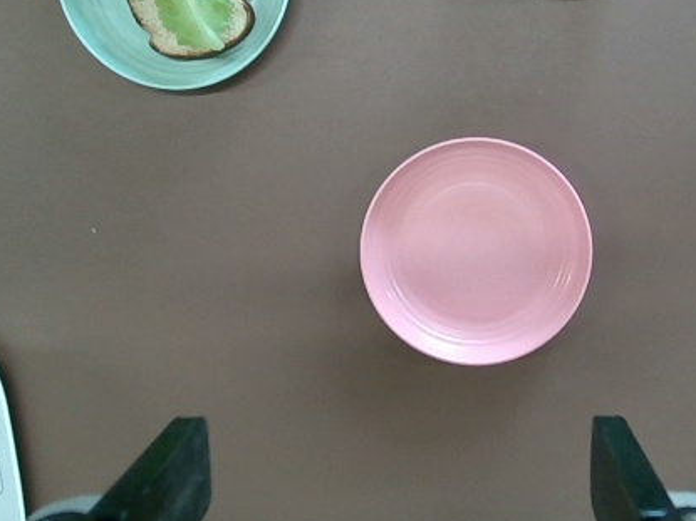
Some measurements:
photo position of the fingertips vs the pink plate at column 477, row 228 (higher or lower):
lower
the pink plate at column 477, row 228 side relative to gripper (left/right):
right
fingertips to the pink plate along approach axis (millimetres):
409
